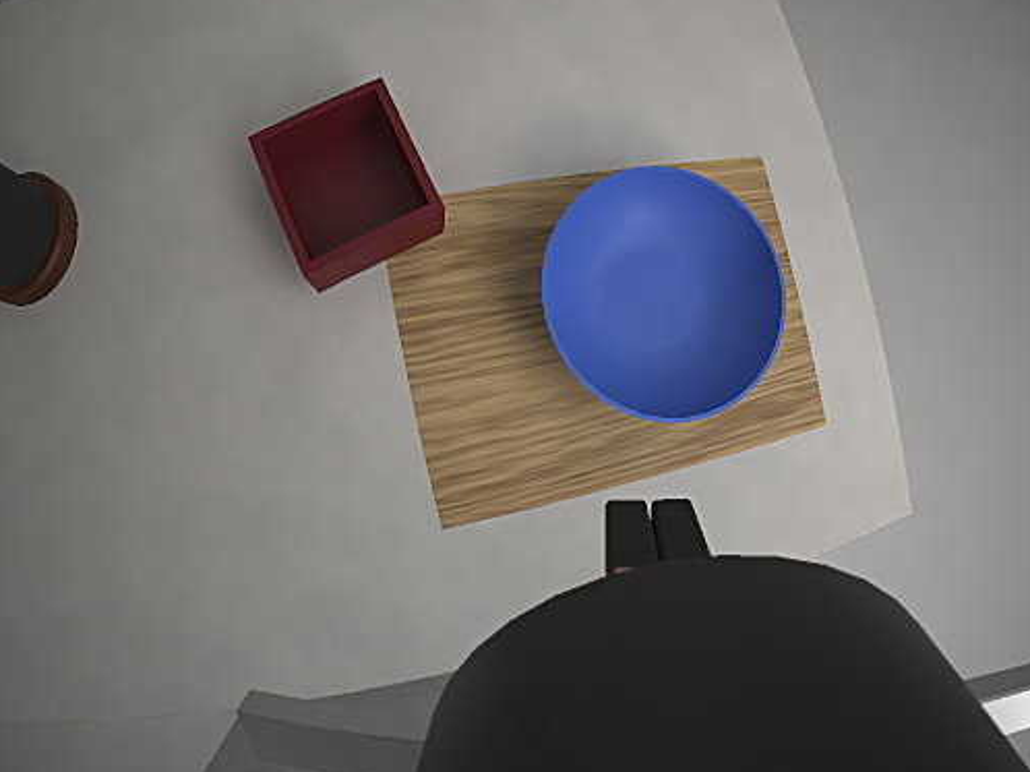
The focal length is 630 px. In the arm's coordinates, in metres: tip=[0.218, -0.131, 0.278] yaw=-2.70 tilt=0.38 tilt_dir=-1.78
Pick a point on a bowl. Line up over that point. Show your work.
Bowl: pixel (662, 294)
Where the gripper would land: (514, 459)
Error right in the picture ≈ 0.095 m
Error up in the picture ≈ 0.105 m
Picture right, in the arm's axes = (cos(yaw), sin(yaw)) = (cos(-2.70), sin(-2.70)) = (-0.904, -0.427)
Picture up, in the arm's axes = (-sin(yaw), cos(yaw)) = (0.427, -0.904)
Move = error right × picture right + error up × picture up = 0.095 × (-0.904, -0.427) + 0.105 × (0.427, -0.904) = (-0.041, -0.135) m
New position = tip + move = (0.218, -0.131) + (-0.041, -0.135) = (0.177, -0.266) m
Length of the move = √((-0.041)² + (-0.135)²) = 0.141 m
Lined up before the move (within 0.02 m)? 0.141 ≥ 0.02, so no
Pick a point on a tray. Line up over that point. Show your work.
Tray: pixel (348, 185)
Where the gripper would land: (514, 459)
Error right in the picture ≈ -0.109 m
Error up in the picture ≈ 0.168 m
Picture right, in the arm's axes = (cos(yaw), sin(yaw)) = (cos(-2.70), sin(-2.70)) = (-0.904, -0.427)
Picture up, in the arm's axes = (-sin(yaw), cos(yaw)) = (0.427, -0.904)
Move = error right × picture right + error up × picture up = -0.109 × (-0.904, -0.427) + 0.168 × (0.427, -0.904) = (0.170, -0.105) m
New position = tip + move = (0.218, -0.131) + (0.170, -0.105) = (0.388, -0.236) m
Length of the move = √(0.170² + (-0.105)²) = 0.200 m
Lined up before the move (within 0.02 m)? 0.200 ≥ 0.02, so no
